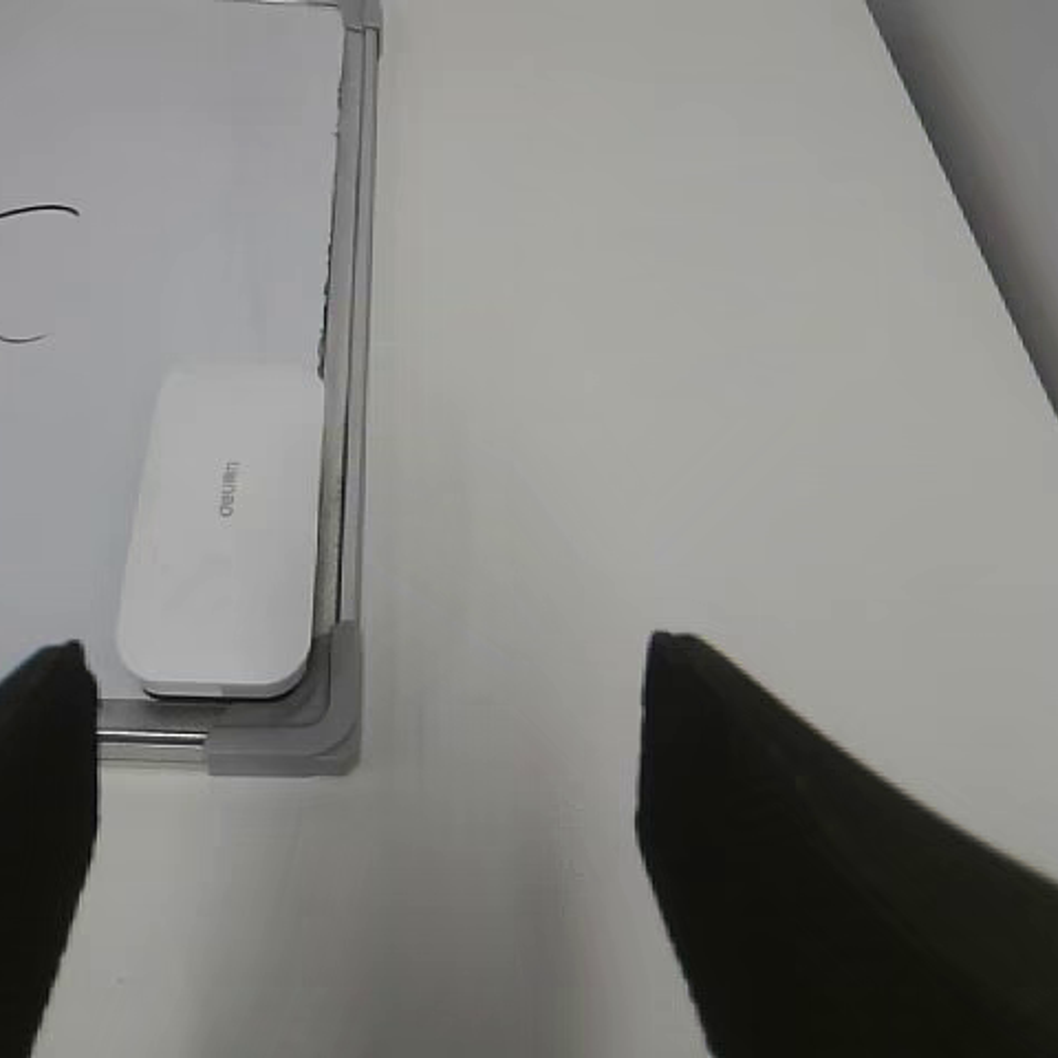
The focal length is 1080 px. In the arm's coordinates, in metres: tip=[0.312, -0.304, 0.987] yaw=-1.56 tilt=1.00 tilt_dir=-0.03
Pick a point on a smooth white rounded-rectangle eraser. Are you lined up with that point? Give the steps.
Smooth white rounded-rectangle eraser: at (221, 530)
Going straight down, the gripper lands at: (309, 1008)
Error right in the image ≈ -0.032 m
Error up in the image ≈ 0.140 m
Image right, in the arm's axes = (cos(yaw), sin(yaw)) = (cos(-1.56), sin(-1.56)) = (0.011, -1.000)
Image up, in the arm's axes = (-sin(yaw), cos(yaw)) = (1.000, 0.011)
Move = error right · image right + error up · image up = -0.032 · (0.011, -1.000) + 0.140 · (1.000, 0.011) = (0.140, 0.034) m
Target = tip + move = (0.312, -0.304) + (0.140, 0.034) = (0.452, -0.270) m
Distance to move = √(0.140² + 0.034²) = 0.144 m
Lined up (within 0.02 m)? 0.144 ≥ 0.02, so no
